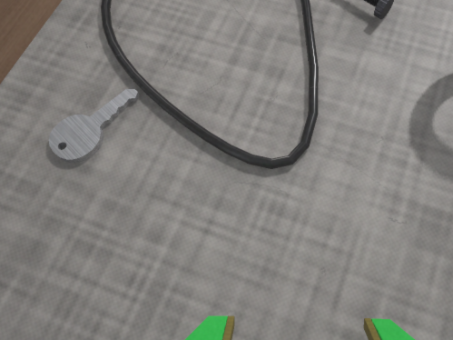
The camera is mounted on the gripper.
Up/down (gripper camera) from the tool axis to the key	up
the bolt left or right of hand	right
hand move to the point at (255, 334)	1.6 cm left / 1.5 cm down / 1.8 cm forward
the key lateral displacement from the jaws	9.6 cm left
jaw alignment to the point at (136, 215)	6.9 cm left / 2.6 cm up
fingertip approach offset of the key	6.5 cm
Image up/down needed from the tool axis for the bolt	up
